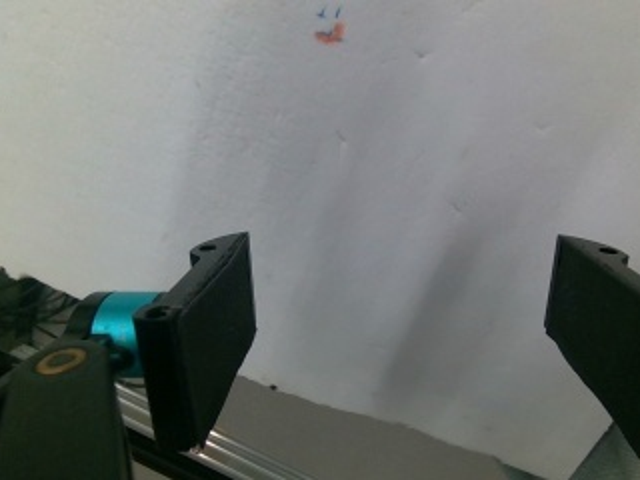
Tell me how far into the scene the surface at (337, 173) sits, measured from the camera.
14.6 cm.

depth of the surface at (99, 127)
It's about 16.4 cm away.

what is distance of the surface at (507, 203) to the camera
It's roughly 13.6 cm from the lens.

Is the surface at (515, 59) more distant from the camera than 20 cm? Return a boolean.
False

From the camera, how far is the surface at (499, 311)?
Its depth is about 14.6 cm.

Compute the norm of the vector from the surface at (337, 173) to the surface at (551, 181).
approx 6.9 cm

